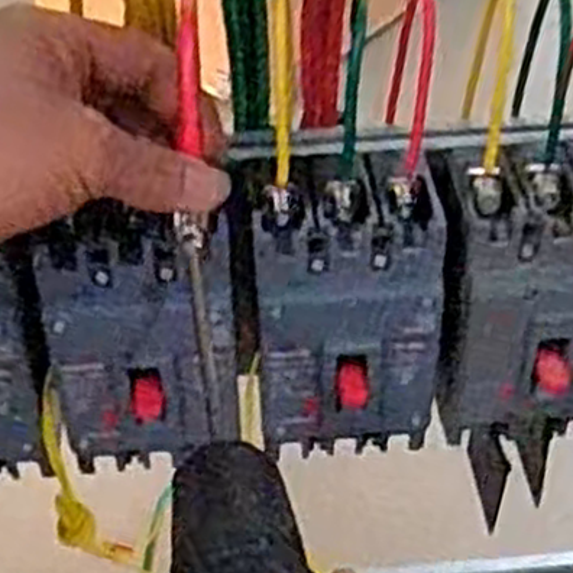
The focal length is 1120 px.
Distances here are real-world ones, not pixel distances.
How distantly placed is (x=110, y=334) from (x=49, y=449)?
65mm

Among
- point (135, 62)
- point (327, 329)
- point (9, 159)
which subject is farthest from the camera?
point (327, 329)

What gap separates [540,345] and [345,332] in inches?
3.28

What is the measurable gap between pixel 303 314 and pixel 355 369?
0.036 m

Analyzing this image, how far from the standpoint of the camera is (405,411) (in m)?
0.482

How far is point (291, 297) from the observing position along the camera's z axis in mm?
446

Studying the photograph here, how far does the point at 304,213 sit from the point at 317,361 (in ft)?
0.199

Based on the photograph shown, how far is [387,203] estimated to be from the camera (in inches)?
17.79

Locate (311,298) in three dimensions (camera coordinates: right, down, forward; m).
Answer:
(0.010, 0.005, 0.446)

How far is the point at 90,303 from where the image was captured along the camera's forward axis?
44.4 centimetres

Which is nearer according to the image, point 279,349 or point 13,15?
point 13,15

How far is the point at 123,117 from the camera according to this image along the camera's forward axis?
424 millimetres

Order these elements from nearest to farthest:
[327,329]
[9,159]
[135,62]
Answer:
[9,159], [135,62], [327,329]

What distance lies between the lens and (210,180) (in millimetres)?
419

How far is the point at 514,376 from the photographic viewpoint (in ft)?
1.559

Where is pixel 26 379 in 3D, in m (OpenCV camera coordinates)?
(-0.105, 0.038, 0.458)

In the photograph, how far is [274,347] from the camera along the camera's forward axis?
457 mm

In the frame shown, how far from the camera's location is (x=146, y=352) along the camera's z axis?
45.4cm

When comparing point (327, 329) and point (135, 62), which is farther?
point (327, 329)

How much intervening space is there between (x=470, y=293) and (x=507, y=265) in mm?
18

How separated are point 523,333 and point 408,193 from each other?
2.93 inches

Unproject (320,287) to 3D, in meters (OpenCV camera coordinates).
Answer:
(0.014, 0.000, 0.446)

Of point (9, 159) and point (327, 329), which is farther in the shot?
point (327, 329)
